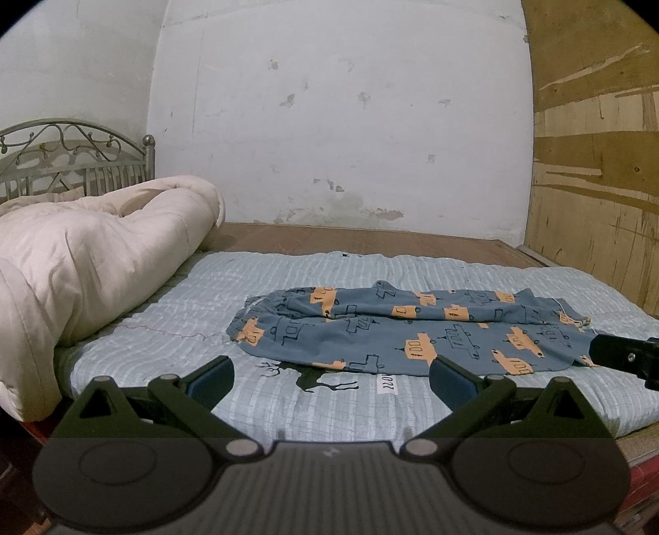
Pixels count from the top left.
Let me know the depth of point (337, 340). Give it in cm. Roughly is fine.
About 40 centimetres.

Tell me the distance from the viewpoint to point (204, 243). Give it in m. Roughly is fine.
About 1.00 metres.

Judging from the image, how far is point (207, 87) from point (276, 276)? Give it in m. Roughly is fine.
About 1.51 metres.

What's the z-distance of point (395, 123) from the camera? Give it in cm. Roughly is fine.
About 142 centimetres.

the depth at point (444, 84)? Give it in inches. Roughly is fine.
About 51 inches.

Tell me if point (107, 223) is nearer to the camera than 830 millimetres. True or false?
True.

